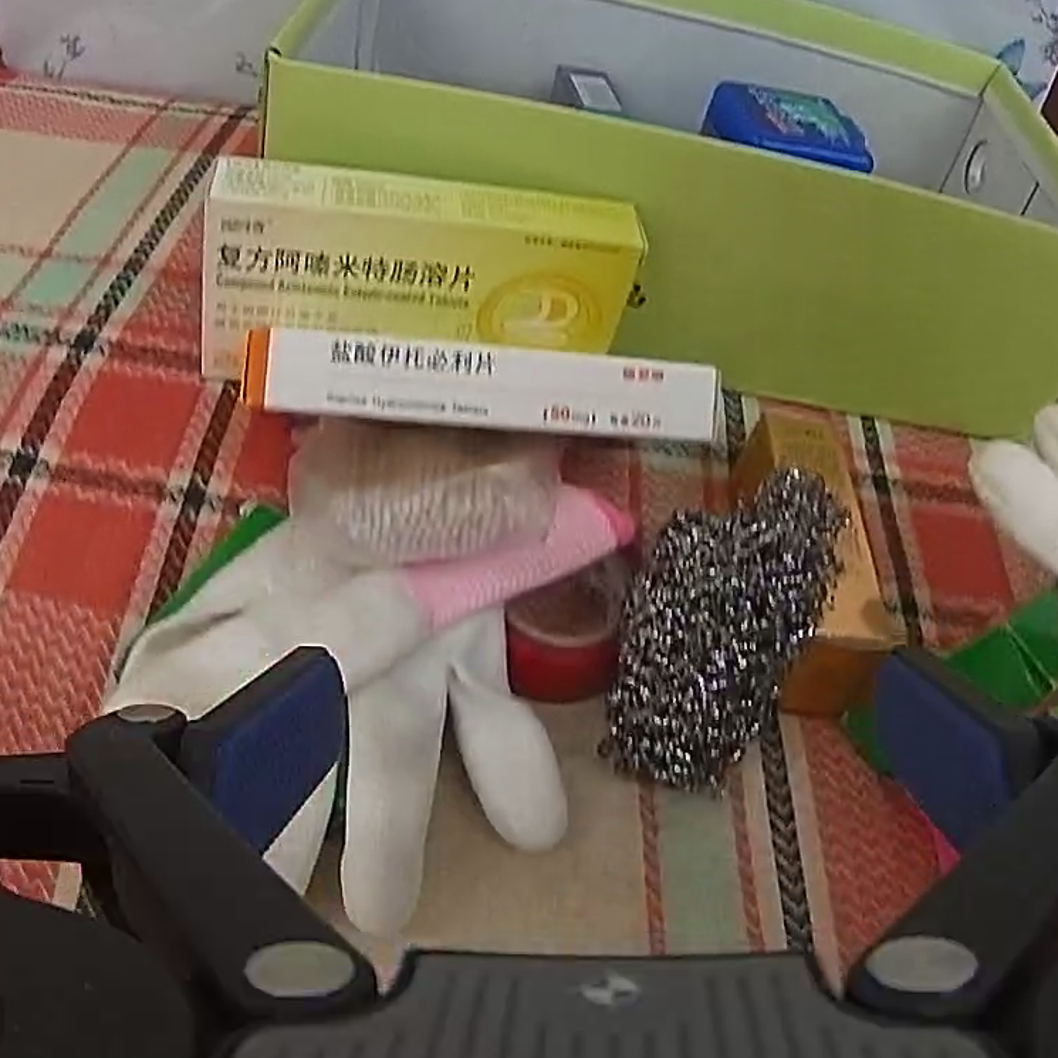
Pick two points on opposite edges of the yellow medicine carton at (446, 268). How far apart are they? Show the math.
Physical size ≈ 12.1 cm
Opposite edges: (203, 268), (638, 268)
Size in pixels = 638 - 203 = 435 px
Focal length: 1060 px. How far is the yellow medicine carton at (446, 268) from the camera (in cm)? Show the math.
Distance = focal length × physical size / size in pixels = 1060 × 12.1 / 435 = 29.5 cm
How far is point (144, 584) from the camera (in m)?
0.246
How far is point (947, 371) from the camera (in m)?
0.348
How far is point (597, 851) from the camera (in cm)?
22.5
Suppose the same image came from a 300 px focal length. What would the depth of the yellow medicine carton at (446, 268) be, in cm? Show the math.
Distance = focal length × physical size / size in pixels = 300 × 12.1 / 435 = 8.3 cm
